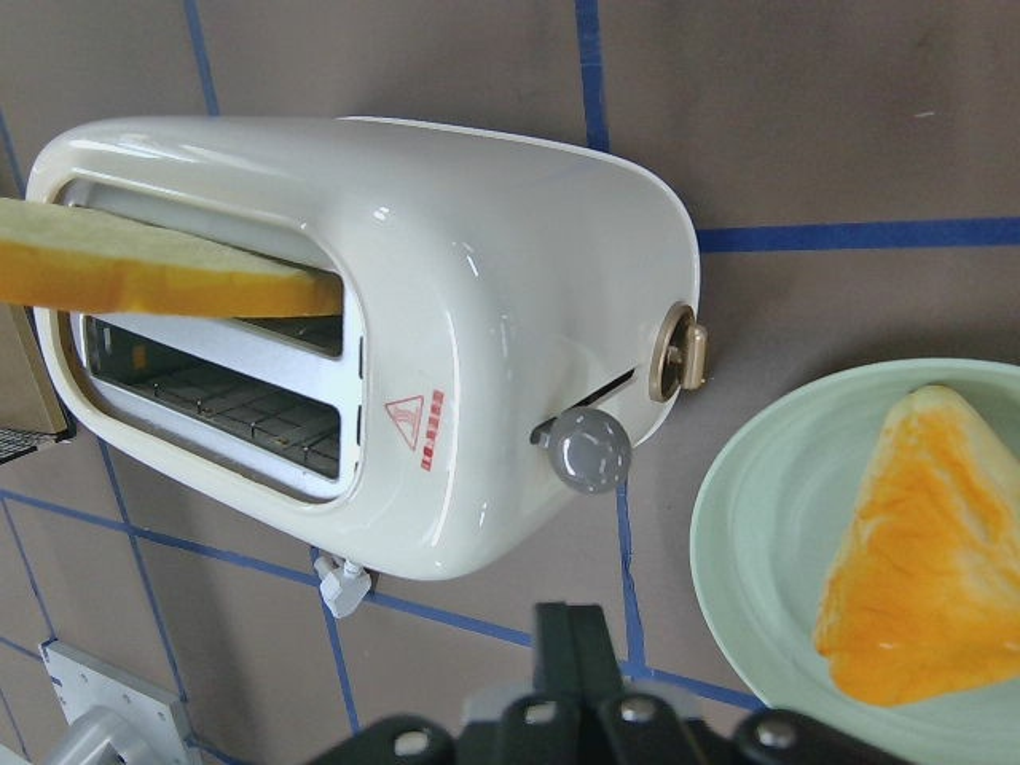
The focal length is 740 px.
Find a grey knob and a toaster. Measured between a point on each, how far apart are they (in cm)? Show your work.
Grey knob: at (590, 442), depth ≈ 19.5 cm
Toaster: at (515, 271), depth ≈ 20.1 cm
Gap in the image plane ≈ 5.0 cm
Depth gap = 20.1 - 19.5 = 0.6 cm
Distance = √(gap in the image plane² + depth gap²) = √(5.0² + 0.6²) = 5.0 cm
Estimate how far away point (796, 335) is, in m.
0.310
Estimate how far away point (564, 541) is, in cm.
41.1
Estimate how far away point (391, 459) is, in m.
0.215
